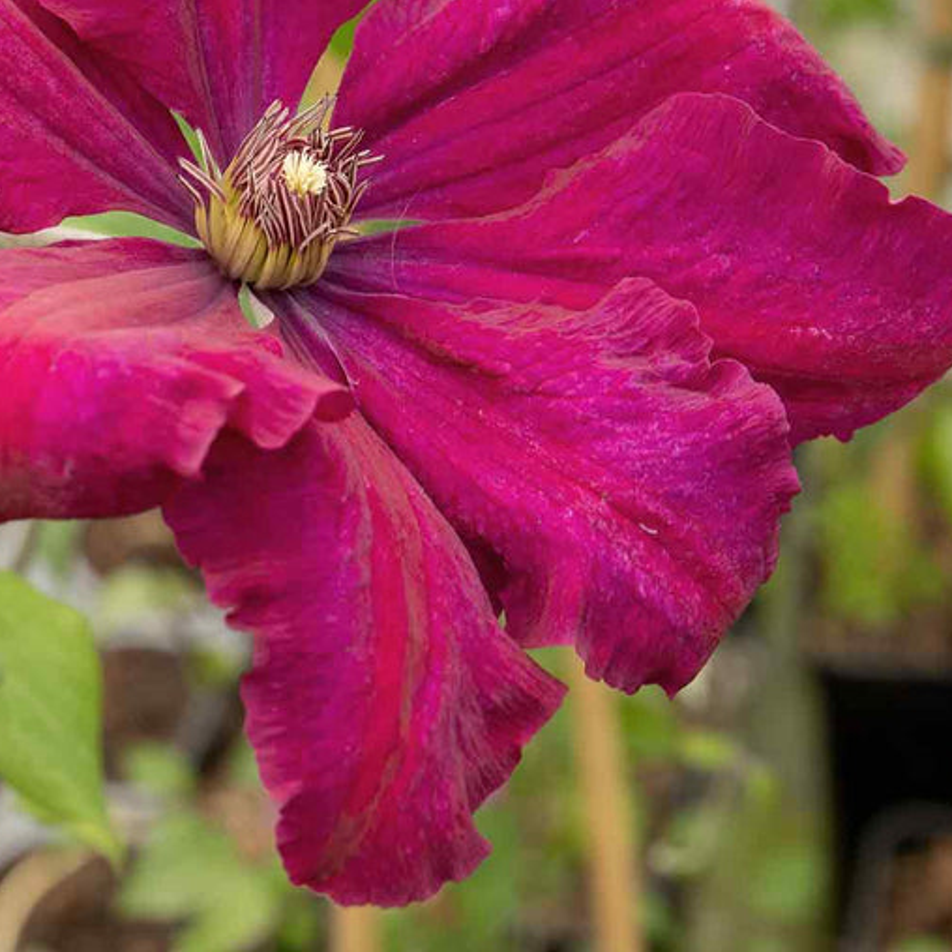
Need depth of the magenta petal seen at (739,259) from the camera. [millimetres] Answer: 257mm
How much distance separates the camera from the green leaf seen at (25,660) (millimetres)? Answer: 292mm
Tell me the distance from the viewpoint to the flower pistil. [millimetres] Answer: 268mm
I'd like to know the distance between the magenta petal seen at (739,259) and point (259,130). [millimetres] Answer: 49mm
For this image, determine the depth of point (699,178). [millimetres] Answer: 256mm
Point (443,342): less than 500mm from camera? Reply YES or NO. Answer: YES
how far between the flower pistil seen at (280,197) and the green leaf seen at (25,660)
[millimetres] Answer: 59mm
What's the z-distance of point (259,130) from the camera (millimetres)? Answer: 276mm
